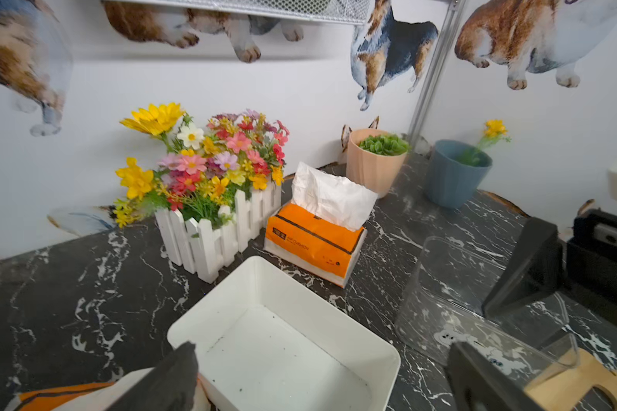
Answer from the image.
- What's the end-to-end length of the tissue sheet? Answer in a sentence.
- The length of the tissue sheet is about 13.7 cm.
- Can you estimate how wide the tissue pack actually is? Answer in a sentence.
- The width of the tissue pack is 8.7 cm.
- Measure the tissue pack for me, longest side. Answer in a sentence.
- At full length, the tissue pack measures close to 15.7 cm.
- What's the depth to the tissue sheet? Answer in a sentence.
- Seen from the camera, the tissue sheet lies at a depth of 43.1 cm.
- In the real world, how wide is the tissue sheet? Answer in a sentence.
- Width-wise, the tissue sheet comes in at 7.5 cm.
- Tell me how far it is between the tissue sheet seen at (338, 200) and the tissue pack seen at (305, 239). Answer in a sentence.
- From the tissue sheet seen at (338, 200) to the tissue pack seen at (305, 239) it is 8.1 cm.
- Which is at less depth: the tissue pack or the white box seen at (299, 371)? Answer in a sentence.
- Depth-wise, of the tissue pack and the white box seen at (299, 371), the nearer is the white box.
